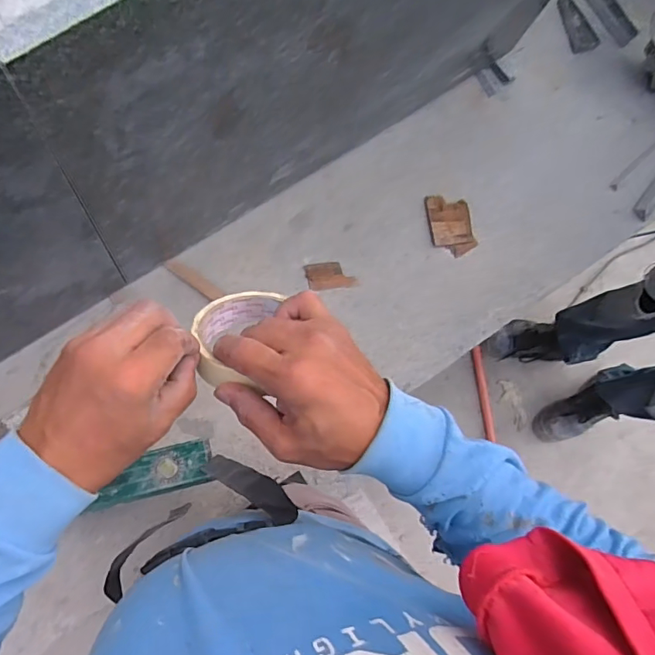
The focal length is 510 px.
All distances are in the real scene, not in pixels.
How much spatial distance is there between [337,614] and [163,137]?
0.475m

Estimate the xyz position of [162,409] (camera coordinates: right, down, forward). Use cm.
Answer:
(-10.3, 5.1, 29.8)

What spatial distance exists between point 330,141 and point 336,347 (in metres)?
0.591

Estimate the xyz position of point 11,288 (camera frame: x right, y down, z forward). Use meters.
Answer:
(-0.382, -0.047, 0.579)

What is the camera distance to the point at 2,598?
0.233m

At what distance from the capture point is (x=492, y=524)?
0.316 meters

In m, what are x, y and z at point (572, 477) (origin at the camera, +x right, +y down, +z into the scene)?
(0.721, 0.460, 1.563)

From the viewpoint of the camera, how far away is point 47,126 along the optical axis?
0.398 m

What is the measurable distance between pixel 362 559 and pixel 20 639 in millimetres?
709

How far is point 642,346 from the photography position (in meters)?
1.616

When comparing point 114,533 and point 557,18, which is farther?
point 557,18

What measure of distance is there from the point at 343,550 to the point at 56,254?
483 millimetres

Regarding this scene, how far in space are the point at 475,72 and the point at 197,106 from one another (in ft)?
2.227

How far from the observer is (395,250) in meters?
0.930

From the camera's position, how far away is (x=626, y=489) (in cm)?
157.8

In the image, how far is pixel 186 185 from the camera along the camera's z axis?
64.4cm

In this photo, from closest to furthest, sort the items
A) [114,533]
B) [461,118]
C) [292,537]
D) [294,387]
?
[294,387] → [292,537] → [114,533] → [461,118]

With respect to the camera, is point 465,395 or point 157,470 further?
point 465,395

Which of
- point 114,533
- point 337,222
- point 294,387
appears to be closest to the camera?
point 294,387

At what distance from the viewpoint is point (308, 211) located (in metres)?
0.911

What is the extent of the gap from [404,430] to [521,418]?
1.398 metres

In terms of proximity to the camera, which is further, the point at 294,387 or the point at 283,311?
the point at 283,311

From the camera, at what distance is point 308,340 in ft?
0.991
